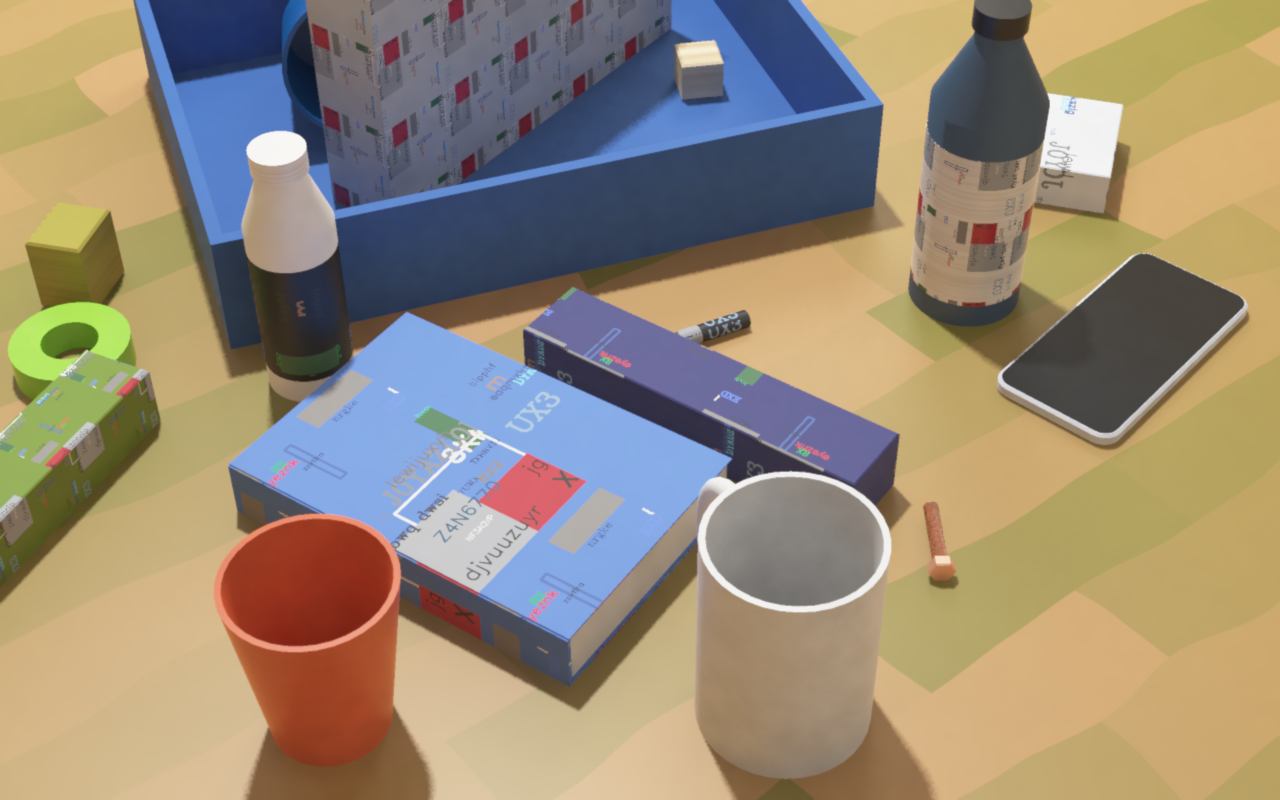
Input: Estimate the real-world distance between the battery at (717, 327) and the cup at (309, 605). Reply in plain English.
Output: From the battery at (717, 327) to the cup at (309, 605) it is 12.3 in.
Input: what is distance of the cup at (309, 605) to the camera
Reply in plain English.
Output: Looking through the camera, the cup at (309, 605) is about 35.3 in away.
Input: Compute the depth of the spot at (709, 18) in camera coordinates. Reply in plain English.
Output: The distance between the lens and the spot at (709, 18) is 53.3 in.
Input: Where along the depth axis is the box at (707, 396), counting from the camera? Reply in plain English.
Output: From the viewpoint of this photo, the box at (707, 396) is 39.9 in away.
Input: The spot at (723, 407) — depth? Reply in plain English.
Output: From where the picture was taken, the spot at (723, 407) is about 39.6 in away.
Input: depth of the battery at (717, 327)
Reply in plain English.
Output: The depth of the battery at (717, 327) is 43.2 in.
